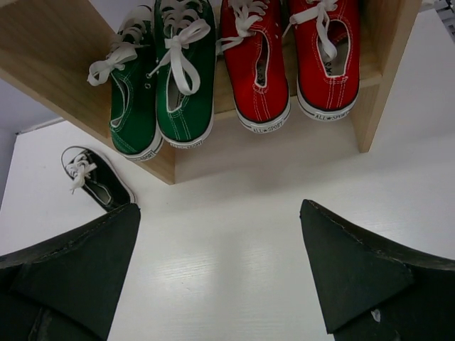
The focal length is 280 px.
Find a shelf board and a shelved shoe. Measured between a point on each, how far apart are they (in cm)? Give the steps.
Shelf board: at (370, 72), depth ~ 31.7 cm
Shelved shoe: at (325, 25), depth ~ 28.3 cm
Gap in the image plane ~ 7.3 cm
Depth gap = 31.7 - 28.3 = 3.4 cm
Straight-line distance = sqrt(gap in the image plane**2 + depth gap**2) = sqrt(7.3**2 + 3.4**2) = 8.1 cm
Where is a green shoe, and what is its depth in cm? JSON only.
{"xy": [185, 35], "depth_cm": 30.1}
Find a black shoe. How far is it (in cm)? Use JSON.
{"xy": [92, 173], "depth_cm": 59.5}
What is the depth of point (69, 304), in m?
0.084
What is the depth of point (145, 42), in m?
0.376
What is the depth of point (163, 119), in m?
0.312
